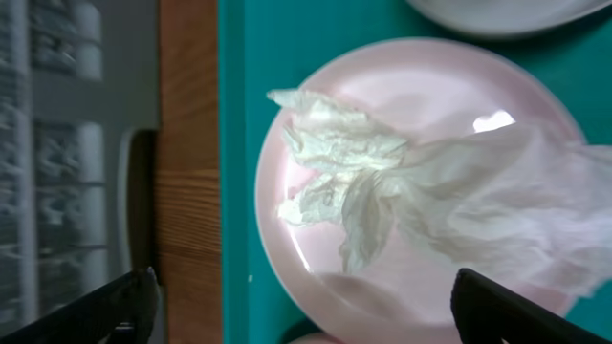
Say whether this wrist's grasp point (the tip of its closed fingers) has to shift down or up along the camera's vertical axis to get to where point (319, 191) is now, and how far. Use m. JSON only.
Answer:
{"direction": "up", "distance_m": 0.021}

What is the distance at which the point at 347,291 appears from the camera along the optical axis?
0.214 meters

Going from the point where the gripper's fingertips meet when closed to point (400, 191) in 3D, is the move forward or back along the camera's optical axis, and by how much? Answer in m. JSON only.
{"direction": "forward", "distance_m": 0.079}

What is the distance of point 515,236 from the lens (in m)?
0.151

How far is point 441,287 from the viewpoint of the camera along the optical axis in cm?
18.7

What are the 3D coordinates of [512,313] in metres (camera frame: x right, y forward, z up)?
(0.046, 0.068, -0.032)

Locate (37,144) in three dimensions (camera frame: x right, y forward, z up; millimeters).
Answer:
(-196, 226, 19)

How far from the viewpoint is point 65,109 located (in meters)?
0.240

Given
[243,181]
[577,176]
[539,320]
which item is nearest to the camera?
[539,320]

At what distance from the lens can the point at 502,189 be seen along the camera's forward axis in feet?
0.491

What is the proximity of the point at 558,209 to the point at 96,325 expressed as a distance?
18.0 cm

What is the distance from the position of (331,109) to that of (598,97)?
0.139 m

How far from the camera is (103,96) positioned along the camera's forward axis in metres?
0.263

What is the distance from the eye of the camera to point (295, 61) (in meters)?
0.231

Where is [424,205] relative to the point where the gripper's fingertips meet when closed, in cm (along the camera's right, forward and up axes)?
(6.5, 7.0, 1.6)

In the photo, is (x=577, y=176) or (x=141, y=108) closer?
(x=577, y=176)

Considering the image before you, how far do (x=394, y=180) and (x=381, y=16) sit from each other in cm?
10.9

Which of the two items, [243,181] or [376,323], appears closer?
[376,323]

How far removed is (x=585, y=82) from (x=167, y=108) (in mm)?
311

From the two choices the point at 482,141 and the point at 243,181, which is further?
the point at 243,181

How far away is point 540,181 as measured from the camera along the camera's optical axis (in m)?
0.146

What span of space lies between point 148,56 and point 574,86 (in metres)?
0.326

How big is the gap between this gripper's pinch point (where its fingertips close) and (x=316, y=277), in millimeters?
136

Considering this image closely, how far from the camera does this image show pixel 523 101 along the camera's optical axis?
0.156 meters

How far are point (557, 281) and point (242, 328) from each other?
0.219 metres

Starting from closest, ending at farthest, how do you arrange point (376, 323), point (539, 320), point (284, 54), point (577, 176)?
point (539, 320)
point (577, 176)
point (376, 323)
point (284, 54)

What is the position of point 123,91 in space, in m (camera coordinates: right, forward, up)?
(-0.162, 0.277, 0.072)
